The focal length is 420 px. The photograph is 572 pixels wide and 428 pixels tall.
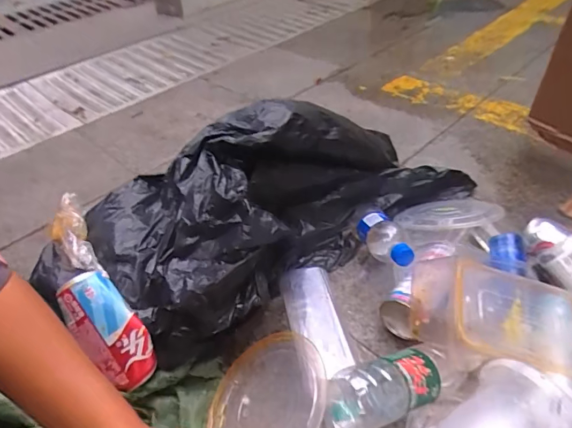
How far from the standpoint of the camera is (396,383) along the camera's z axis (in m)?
0.449

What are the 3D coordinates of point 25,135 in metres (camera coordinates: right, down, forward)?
(-0.672, -0.204, 1.081)

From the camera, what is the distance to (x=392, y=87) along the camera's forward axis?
1143 millimetres

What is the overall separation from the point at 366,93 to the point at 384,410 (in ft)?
2.868

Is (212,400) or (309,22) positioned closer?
(212,400)

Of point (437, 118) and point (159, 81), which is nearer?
point (437, 118)

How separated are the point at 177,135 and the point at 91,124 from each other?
0.223 m

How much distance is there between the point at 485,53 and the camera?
133.5 centimetres

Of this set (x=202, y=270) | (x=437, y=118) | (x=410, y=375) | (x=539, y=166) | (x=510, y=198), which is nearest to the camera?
(x=410, y=375)

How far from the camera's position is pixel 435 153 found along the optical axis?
3.053 feet

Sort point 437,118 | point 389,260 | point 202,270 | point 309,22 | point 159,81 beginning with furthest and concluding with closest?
point 309,22 → point 159,81 → point 437,118 → point 389,260 → point 202,270

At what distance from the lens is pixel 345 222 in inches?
29.08

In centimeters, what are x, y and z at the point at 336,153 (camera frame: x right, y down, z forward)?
(8.0, -9.8, 67.1)

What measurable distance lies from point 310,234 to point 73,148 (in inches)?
26.58

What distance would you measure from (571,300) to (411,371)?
0.792 feet

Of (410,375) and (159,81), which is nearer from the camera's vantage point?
(410,375)

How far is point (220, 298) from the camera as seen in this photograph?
497 mm

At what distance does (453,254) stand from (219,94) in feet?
3.126

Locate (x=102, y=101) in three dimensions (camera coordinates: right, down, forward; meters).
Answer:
(-0.540, -0.331, 1.227)

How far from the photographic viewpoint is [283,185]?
2.143 feet

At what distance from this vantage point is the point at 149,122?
1106 mm

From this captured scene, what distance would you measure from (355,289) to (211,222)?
274 millimetres

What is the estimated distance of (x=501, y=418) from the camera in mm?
416
